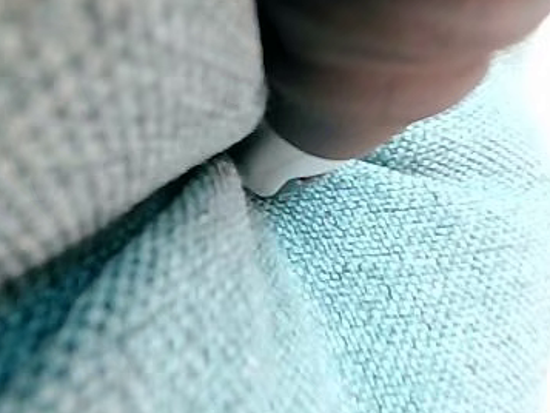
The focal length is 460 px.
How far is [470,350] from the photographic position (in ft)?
0.298

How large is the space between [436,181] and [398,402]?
40 millimetres

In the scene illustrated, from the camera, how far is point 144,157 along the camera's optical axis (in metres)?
0.061

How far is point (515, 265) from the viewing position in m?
0.095

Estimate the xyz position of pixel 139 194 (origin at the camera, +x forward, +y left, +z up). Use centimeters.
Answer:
(6.5, 1.9, 0.2)

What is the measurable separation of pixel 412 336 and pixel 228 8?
6.4 cm

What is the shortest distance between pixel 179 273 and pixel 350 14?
1.65 inches

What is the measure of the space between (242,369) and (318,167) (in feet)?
0.108

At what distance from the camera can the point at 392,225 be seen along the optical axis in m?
0.091

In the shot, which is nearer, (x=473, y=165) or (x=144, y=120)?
(x=144, y=120)

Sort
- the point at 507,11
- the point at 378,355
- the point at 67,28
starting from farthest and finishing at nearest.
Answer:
the point at 378,355 > the point at 507,11 > the point at 67,28

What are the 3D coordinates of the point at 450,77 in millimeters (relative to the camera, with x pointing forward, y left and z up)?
(74, -26, 20)

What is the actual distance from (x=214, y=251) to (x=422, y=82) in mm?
40

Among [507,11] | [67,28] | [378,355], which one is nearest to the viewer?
[67,28]

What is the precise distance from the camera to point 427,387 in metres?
0.088

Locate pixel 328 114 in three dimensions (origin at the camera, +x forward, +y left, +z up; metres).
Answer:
(0.073, -0.008, 0.014)

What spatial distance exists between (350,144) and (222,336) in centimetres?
3.6

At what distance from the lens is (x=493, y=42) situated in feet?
0.232

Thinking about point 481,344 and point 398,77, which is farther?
point 481,344

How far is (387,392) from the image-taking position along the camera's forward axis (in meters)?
0.087

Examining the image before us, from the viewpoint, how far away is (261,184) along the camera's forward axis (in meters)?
0.080

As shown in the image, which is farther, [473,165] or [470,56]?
[473,165]

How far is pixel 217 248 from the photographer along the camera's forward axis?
73mm
